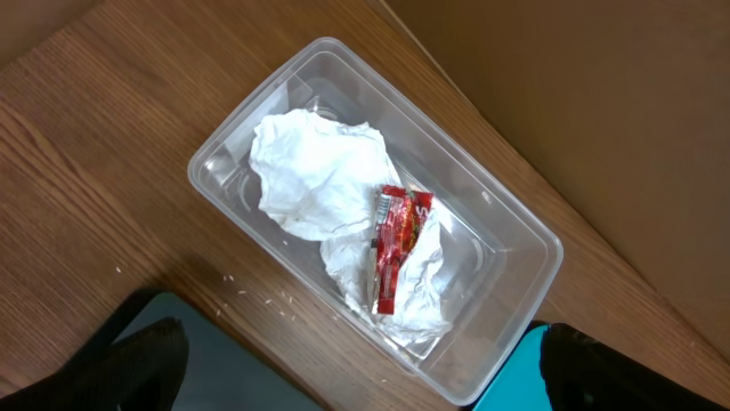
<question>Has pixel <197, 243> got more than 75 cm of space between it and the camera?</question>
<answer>no</answer>
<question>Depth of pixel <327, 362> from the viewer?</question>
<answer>39.7 cm</answer>
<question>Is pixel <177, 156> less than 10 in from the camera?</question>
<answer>no</answer>
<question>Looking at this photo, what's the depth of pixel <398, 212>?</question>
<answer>39.9 cm</answer>
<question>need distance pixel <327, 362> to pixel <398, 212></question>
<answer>17.7 cm</answer>
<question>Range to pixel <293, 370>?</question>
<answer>38.8 cm</answer>
